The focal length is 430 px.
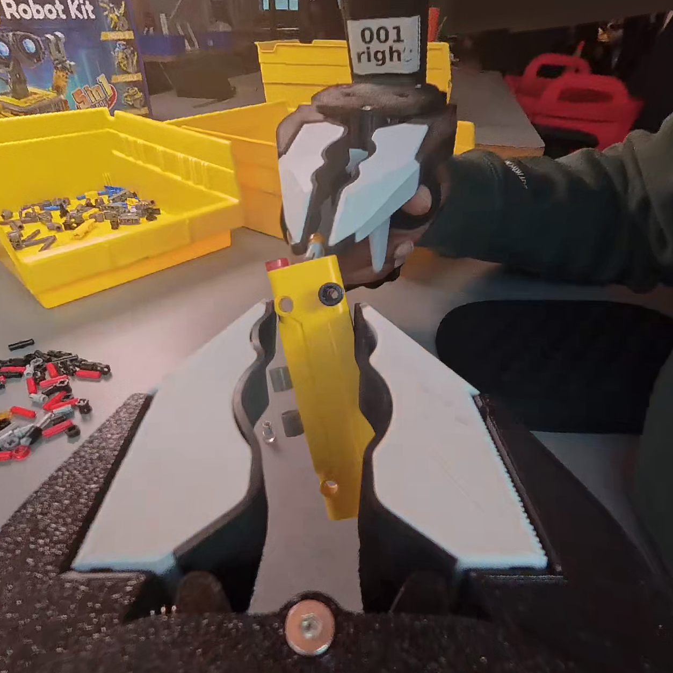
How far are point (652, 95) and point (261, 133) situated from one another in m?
0.946

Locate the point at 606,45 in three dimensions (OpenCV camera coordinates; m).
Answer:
(2.532, -2.722, 4.295)

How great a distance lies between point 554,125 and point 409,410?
1.159 m

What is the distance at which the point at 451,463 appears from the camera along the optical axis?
0.079 m

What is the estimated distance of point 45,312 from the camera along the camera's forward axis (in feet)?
1.152

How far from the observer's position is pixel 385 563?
7.5 centimetres

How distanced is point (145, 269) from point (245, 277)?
9.2 cm

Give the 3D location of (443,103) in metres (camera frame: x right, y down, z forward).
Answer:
(0.057, -0.125, 0.241)

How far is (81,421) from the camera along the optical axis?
0.255 metres

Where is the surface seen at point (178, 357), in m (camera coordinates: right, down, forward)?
(-0.115, 0.017, 0.309)

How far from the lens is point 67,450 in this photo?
0.236 metres

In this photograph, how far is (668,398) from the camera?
0.221m

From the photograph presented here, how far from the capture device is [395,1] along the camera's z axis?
0.746 feet

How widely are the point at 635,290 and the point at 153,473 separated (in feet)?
1.419

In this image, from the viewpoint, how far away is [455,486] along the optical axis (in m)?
0.075

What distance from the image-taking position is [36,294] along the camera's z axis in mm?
346
